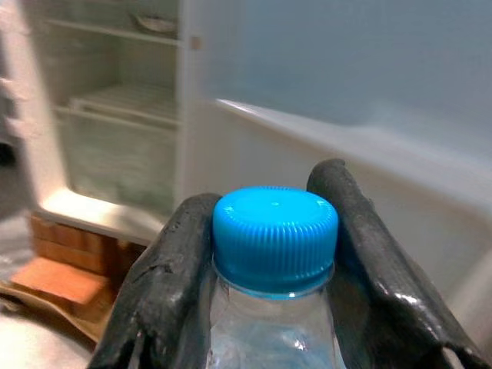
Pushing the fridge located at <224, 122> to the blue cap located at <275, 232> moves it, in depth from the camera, closer
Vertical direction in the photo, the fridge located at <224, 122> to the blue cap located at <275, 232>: down.
